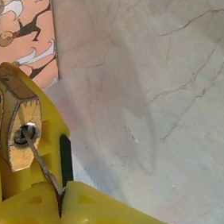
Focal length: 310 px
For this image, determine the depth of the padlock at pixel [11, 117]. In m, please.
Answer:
0.099 m
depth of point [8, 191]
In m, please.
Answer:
0.123 m
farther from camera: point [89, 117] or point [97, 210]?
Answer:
Point [89, 117]
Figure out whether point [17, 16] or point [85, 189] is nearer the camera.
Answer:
Point [85, 189]
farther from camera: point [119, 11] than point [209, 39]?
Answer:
Yes
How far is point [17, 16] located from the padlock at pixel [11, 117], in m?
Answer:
0.084 m
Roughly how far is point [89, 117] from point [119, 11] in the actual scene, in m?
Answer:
0.141 m
